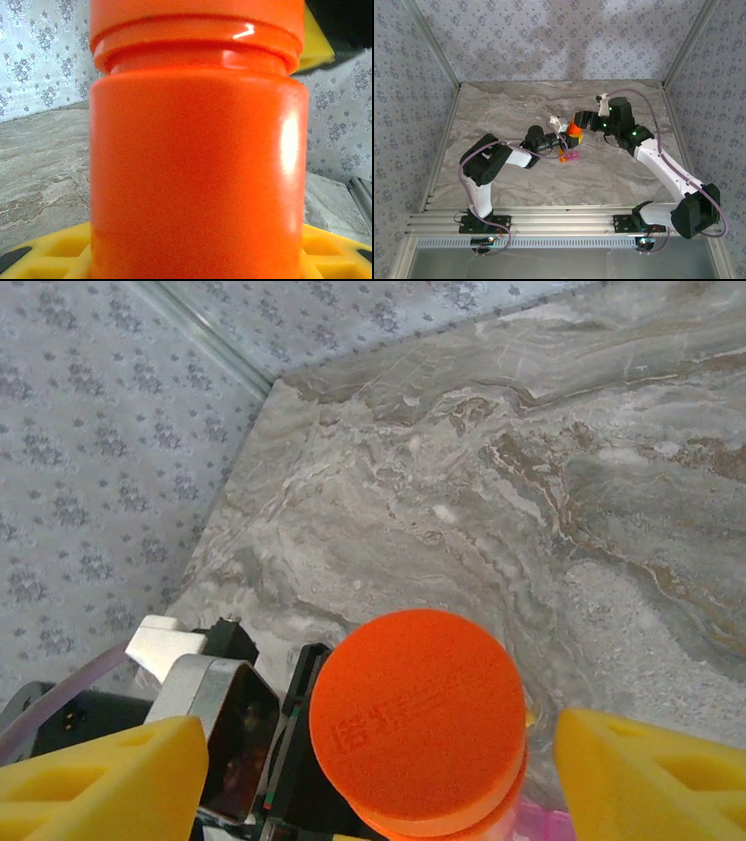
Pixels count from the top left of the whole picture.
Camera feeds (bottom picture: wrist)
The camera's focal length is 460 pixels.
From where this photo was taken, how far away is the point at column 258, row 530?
0.629 m
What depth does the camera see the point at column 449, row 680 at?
0.099 m
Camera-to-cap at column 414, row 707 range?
0.097 m
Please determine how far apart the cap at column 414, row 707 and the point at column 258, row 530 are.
0.563 m
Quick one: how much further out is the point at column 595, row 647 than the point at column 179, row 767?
0.230 m
